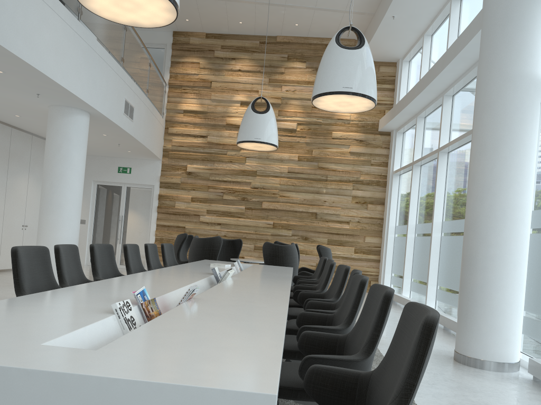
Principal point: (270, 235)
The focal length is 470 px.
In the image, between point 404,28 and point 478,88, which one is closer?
point 478,88

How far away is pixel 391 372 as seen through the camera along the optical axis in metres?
1.87

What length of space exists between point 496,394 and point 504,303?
1161mm

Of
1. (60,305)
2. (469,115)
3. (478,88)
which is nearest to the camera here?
(60,305)

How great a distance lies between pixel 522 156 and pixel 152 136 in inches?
347

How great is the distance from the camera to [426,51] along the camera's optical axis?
10.5 metres

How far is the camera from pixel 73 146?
25.8 feet

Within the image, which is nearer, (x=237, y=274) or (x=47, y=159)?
(x=237, y=274)

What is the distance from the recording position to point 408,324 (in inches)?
74.5

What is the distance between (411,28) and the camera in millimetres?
10474

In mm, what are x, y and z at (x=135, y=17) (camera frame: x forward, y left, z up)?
(4256, 1226, 1982)

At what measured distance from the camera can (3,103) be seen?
26.1 ft

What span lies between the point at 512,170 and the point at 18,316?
15.6 ft

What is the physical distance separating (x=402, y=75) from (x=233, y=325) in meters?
11.4

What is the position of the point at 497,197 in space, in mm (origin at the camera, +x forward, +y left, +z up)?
(4959, -2407, 397)

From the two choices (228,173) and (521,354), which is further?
(228,173)

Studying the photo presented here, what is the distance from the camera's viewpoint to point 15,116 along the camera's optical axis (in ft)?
29.4

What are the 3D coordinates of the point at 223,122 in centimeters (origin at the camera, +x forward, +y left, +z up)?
(1280, 128, 309)

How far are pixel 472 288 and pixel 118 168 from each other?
10544 millimetres

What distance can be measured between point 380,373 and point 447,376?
116 inches

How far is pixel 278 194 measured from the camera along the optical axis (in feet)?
41.4

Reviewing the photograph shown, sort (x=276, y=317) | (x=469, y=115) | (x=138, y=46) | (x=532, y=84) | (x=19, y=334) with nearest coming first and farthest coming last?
(x=19, y=334)
(x=276, y=317)
(x=532, y=84)
(x=469, y=115)
(x=138, y=46)

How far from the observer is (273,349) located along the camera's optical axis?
6.15ft
